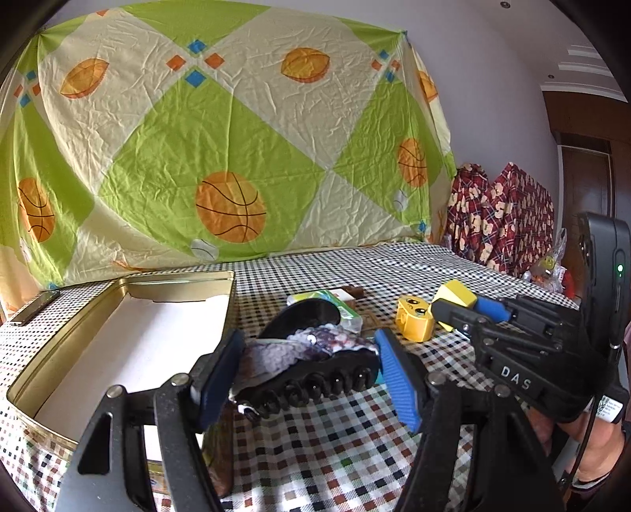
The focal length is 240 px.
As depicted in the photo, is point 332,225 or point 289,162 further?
point 332,225

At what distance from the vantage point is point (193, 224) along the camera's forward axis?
1.517 feet

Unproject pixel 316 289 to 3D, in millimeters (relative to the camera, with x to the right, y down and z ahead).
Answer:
(13, 33, 401)

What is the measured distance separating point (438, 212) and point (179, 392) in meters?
0.927

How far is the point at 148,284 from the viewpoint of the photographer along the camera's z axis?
1.012 ft

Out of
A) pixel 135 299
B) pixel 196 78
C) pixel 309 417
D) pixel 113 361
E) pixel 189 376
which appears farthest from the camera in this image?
pixel 196 78

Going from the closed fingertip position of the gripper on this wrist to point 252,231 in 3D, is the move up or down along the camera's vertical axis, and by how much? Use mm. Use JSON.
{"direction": "up", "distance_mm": 118}

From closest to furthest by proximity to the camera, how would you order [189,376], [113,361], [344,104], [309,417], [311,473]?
[189,376] → [311,473] → [309,417] → [113,361] → [344,104]

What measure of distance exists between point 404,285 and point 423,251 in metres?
0.260

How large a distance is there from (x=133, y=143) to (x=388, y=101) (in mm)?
679

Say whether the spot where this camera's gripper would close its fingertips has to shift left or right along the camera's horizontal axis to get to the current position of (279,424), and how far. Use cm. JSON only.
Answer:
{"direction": "left", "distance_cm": 2.1}

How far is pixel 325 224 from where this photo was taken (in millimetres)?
593

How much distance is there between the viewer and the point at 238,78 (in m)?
0.396

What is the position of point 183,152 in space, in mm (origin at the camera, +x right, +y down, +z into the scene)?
(-256, -240, 403)

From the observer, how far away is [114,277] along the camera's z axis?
1.393 feet

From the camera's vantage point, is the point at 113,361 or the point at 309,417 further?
the point at 113,361

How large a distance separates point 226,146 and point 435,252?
1.964 feet

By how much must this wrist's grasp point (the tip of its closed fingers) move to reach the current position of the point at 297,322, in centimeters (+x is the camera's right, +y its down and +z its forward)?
(-0.5, -0.8, -1.3)

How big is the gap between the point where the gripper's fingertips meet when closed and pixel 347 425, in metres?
0.087

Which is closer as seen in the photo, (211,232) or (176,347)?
(176,347)

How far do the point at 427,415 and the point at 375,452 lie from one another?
9.9 centimetres

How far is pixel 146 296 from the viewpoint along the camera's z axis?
313 mm

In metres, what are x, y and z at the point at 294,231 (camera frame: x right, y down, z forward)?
(-0.034, -0.089, 0.563)

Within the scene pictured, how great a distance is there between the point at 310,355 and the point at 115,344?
0.257m

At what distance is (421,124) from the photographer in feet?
2.085

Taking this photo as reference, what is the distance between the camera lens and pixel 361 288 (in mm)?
364

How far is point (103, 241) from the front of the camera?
39.0cm
